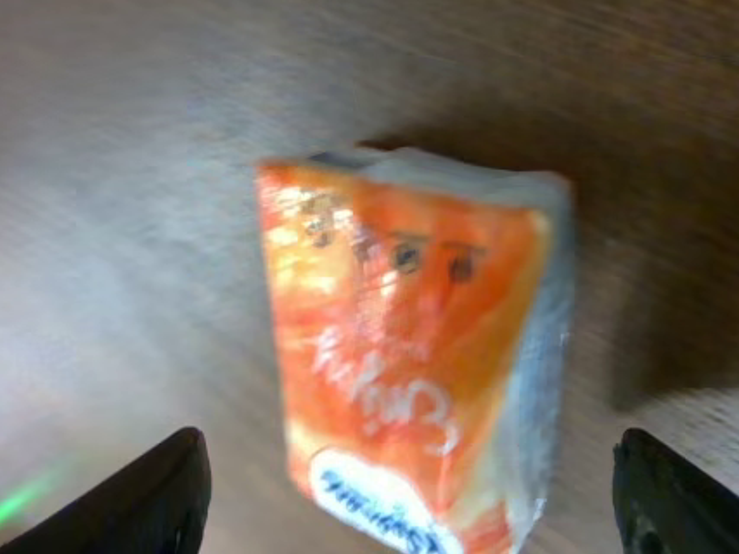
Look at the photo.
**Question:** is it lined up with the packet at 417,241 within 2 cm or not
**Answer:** No.

